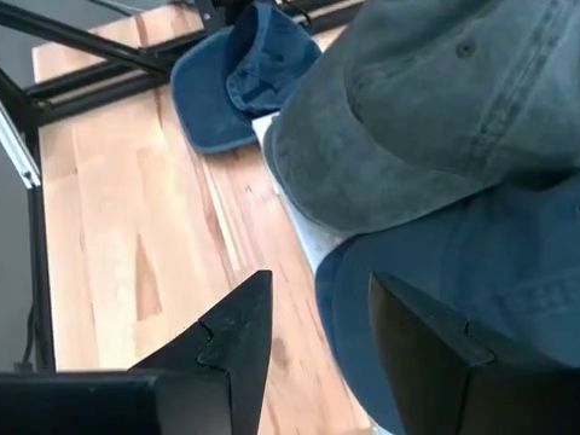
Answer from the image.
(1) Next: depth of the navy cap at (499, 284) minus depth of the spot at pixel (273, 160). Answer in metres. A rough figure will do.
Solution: -0.11 m.
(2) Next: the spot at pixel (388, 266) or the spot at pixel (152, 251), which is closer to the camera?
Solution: The spot at pixel (388, 266).
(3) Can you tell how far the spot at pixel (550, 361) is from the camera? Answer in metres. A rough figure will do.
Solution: 0.06 m.
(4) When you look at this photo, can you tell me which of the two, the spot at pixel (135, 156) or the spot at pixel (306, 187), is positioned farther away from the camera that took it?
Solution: The spot at pixel (135, 156).
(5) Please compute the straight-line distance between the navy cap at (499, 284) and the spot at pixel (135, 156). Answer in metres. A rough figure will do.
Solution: 0.50 m.
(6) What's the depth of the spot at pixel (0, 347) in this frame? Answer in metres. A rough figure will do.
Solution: 1.34 m.
